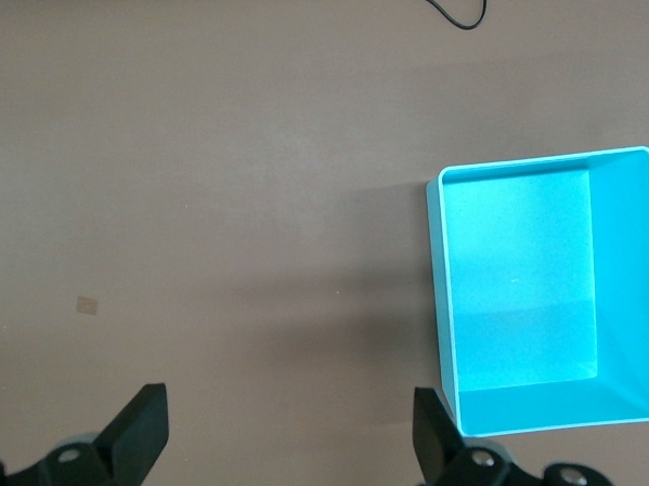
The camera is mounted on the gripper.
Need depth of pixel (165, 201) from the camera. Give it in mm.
Roughly 575 mm from the viewpoint.
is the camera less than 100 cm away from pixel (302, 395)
yes
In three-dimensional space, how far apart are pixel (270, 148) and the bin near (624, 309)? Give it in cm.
I'd say 50.4 cm.
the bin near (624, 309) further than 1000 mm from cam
no
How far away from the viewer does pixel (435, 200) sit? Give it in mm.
Maybe 513 mm.
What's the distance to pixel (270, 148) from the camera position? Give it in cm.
Estimated at 57.0 cm.
